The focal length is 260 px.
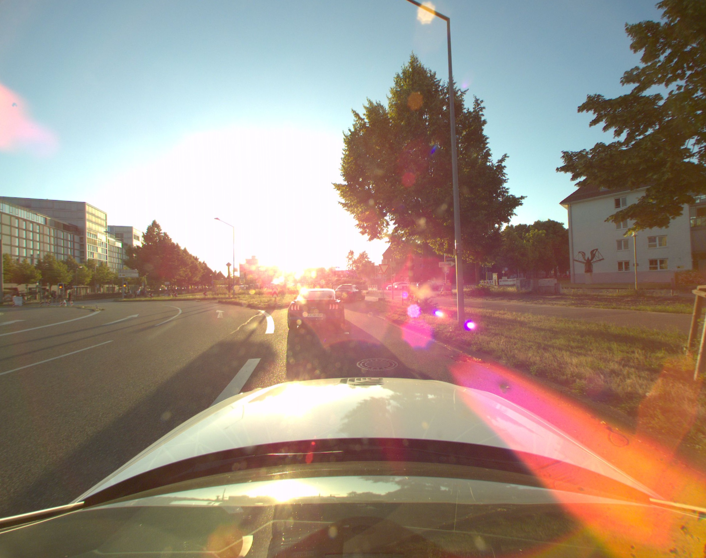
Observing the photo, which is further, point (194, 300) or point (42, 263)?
point (42, 263)

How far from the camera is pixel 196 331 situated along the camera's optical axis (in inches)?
351

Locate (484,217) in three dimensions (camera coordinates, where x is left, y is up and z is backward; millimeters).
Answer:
(-4634, 2189, -9696)

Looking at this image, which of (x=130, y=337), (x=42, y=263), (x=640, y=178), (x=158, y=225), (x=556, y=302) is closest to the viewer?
(x=640, y=178)

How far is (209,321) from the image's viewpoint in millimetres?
11297

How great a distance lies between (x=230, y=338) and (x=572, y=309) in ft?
42.9

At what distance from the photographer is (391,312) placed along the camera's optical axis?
12.4 m

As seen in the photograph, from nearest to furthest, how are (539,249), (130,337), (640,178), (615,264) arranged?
(640,178) → (130,337) → (615,264) → (539,249)

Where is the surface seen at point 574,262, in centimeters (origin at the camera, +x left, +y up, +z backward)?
(-3060, 210, -3737)

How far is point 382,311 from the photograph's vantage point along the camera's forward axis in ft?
42.9

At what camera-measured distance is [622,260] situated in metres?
34.0

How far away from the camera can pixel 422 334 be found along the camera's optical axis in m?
7.77

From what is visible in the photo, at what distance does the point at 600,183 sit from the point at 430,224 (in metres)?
5.93

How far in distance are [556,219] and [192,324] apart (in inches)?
3548

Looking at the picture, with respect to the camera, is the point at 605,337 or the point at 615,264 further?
the point at 615,264

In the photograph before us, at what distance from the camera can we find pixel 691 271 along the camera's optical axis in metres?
24.8

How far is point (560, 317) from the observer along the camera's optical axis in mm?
8715

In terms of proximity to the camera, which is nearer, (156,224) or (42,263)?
(156,224)

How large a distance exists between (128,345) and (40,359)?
1500mm

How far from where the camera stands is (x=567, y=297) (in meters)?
16.6

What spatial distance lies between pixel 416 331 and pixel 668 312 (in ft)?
29.3

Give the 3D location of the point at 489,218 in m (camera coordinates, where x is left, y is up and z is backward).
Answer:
(-5.05, 2.21, -10.11)

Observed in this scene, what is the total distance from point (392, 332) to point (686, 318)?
881 cm
